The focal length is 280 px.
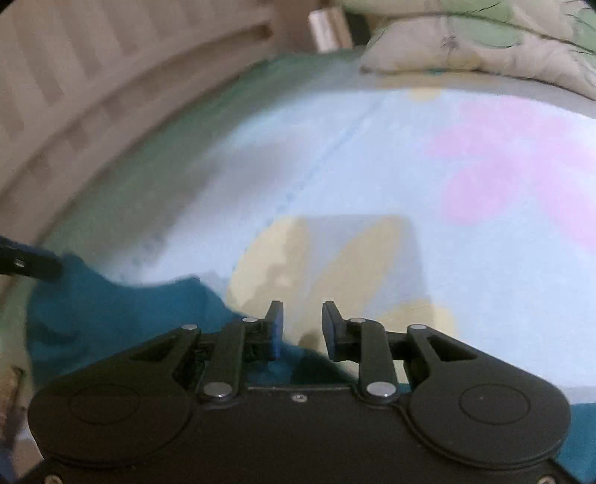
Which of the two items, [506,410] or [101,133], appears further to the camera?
[101,133]

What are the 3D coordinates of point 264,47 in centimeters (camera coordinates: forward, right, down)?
(80.2, -13.0, -70.9)

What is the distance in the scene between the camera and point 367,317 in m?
0.18

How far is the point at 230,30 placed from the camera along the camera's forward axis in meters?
0.68

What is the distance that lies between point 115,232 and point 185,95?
46.4 cm

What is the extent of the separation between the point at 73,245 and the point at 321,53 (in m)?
0.95

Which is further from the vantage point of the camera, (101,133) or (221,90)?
(221,90)

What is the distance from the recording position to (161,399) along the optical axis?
49mm

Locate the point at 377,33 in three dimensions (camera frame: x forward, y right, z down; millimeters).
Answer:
(451, 166, -459)

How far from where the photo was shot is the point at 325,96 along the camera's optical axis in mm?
484

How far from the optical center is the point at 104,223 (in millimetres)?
444

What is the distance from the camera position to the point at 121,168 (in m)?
0.57

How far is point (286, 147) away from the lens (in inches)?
14.86

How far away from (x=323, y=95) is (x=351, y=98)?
7.9 centimetres

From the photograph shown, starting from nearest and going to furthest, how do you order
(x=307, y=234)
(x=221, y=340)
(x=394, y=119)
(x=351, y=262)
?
(x=221, y=340) → (x=351, y=262) → (x=307, y=234) → (x=394, y=119)

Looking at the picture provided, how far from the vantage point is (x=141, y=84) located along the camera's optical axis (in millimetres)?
546

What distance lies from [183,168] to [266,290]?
1.186 feet
